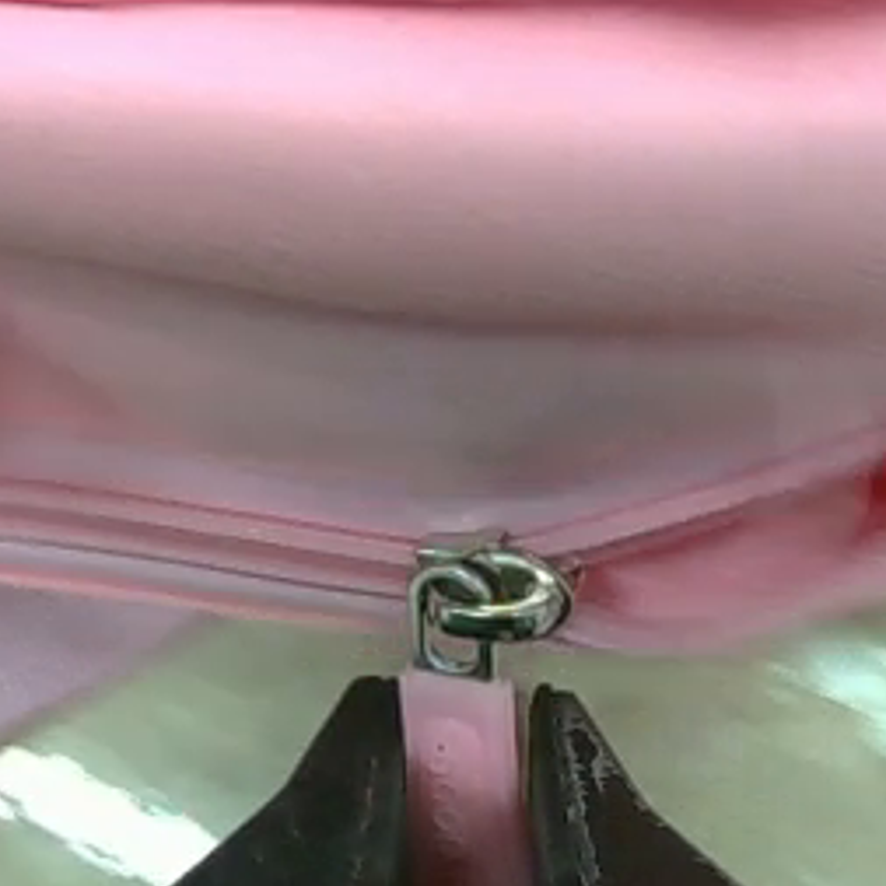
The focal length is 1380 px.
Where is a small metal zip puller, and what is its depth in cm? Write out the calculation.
Position in the image: (481, 597)
Edges: (411, 609), (572, 609)
Size in the image = 572 − 411 = 161 px
Physical size ≈ 1.5 cm
Distance from the camera = focal length × physical size / size in the image = 1380 × 1.5 / 161 = 12.9 cm
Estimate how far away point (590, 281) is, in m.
0.084
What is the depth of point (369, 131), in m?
0.078
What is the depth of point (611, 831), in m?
0.102
